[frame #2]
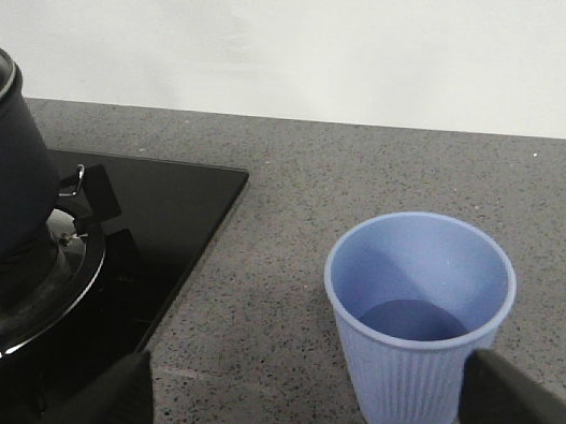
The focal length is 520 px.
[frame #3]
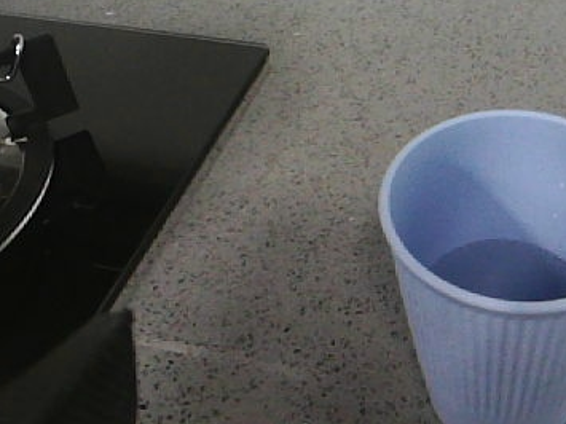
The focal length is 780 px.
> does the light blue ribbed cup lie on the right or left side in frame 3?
Right.
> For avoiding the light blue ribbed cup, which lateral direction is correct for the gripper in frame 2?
Left.
